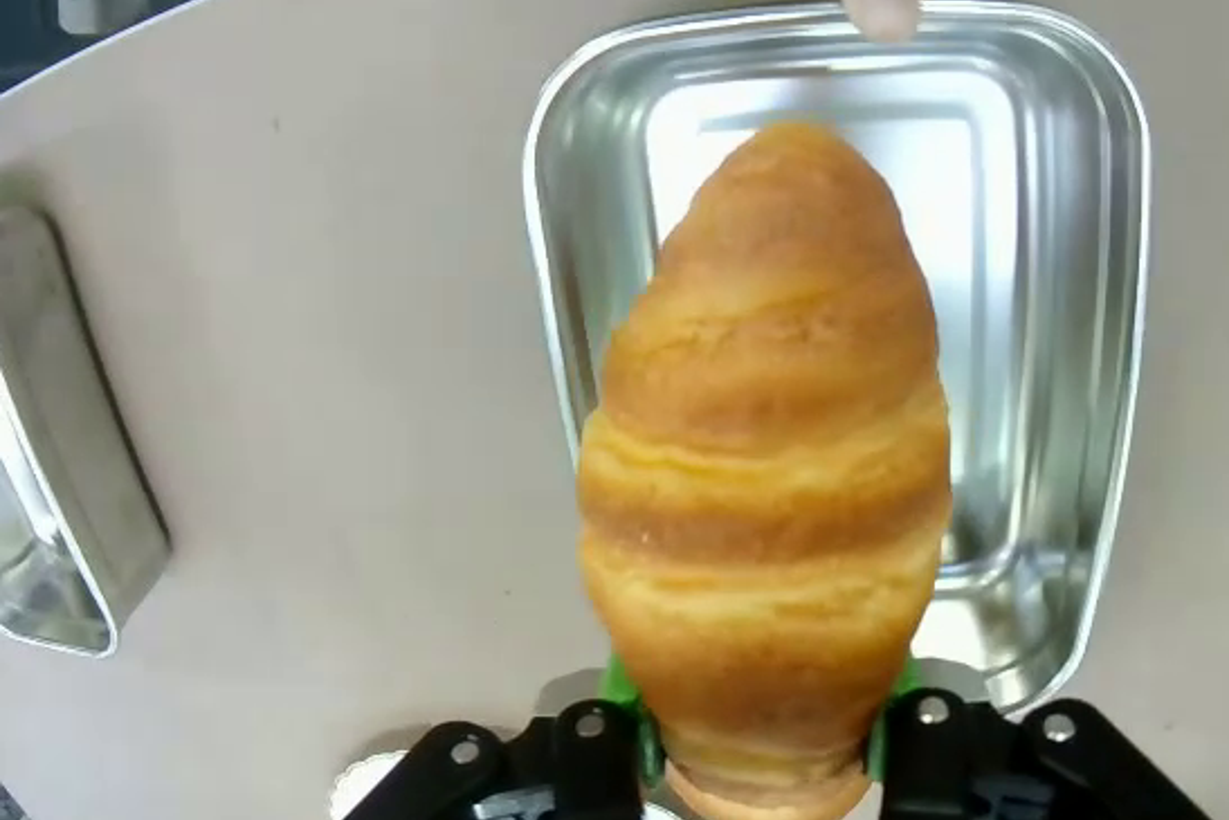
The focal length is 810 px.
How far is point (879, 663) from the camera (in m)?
0.106
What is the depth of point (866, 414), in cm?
9.9
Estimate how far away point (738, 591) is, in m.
0.101
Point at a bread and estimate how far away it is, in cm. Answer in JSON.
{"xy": [767, 450], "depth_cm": 9.8}
